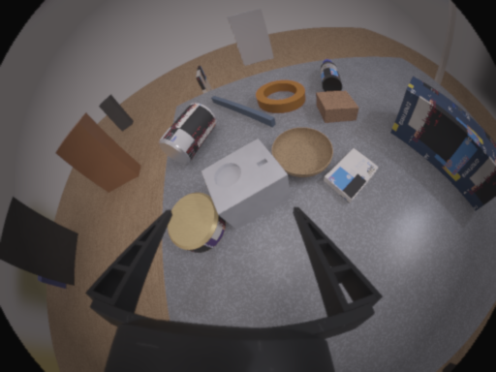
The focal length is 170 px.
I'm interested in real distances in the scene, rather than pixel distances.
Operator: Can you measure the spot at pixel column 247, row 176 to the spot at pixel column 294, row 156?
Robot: 10.8 cm
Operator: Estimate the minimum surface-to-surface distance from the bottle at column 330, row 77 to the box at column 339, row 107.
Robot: 3.1 cm
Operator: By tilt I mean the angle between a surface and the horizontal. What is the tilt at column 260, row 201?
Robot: 90°
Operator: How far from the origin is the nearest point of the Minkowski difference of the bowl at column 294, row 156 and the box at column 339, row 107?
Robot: 5.1 cm
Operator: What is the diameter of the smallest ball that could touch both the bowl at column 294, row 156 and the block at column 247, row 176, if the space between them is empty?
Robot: 0.8 cm
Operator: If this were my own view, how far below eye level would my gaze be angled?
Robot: 57°
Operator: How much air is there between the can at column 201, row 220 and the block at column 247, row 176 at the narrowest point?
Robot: 0.6 cm
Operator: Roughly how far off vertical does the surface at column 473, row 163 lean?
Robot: 0°
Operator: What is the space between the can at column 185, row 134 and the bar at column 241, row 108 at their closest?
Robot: 5.7 cm
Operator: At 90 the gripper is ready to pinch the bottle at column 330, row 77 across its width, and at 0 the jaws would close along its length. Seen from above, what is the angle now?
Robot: 72°
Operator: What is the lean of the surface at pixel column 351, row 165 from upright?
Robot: 90°
